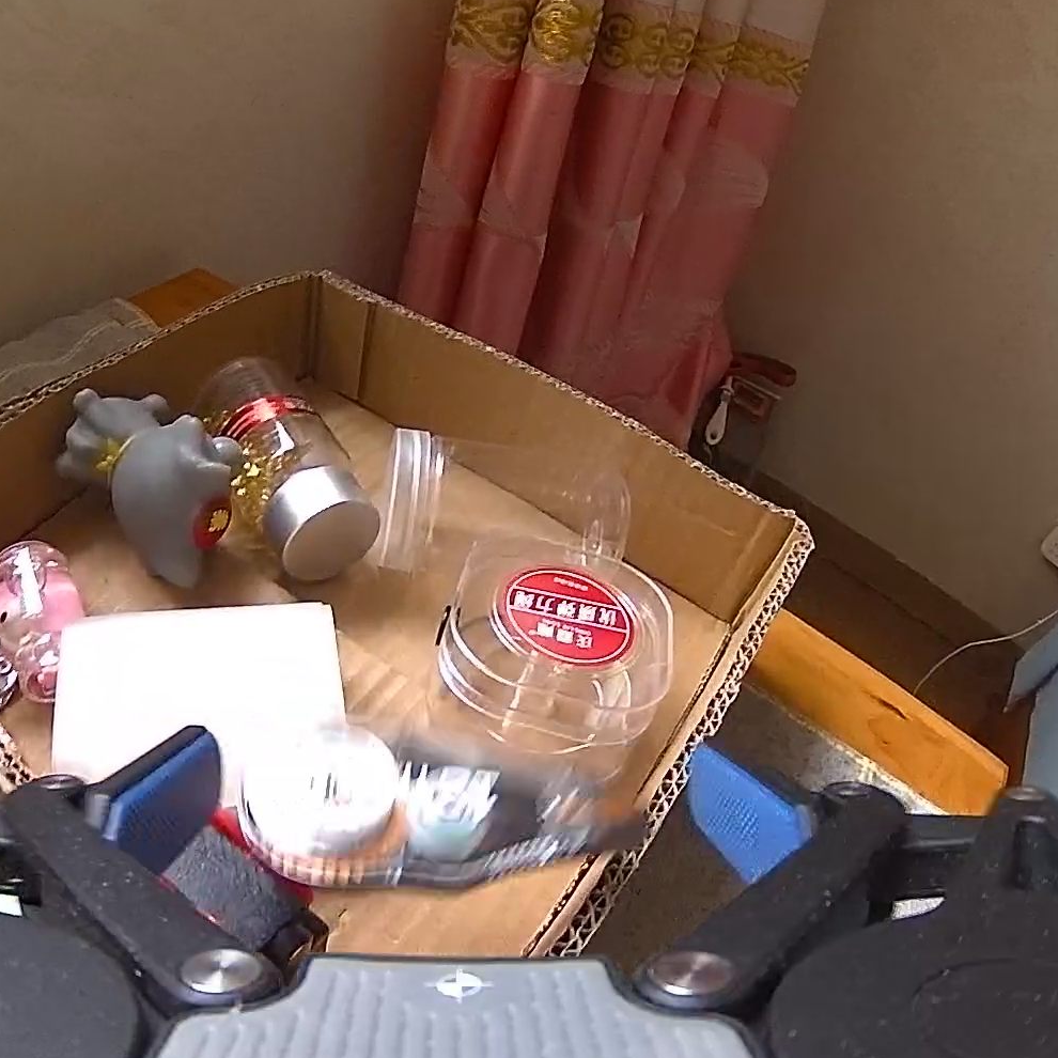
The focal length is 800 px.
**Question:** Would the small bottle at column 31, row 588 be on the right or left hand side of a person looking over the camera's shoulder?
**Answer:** left

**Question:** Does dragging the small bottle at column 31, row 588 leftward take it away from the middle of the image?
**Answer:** yes

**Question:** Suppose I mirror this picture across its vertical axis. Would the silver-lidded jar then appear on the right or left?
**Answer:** right

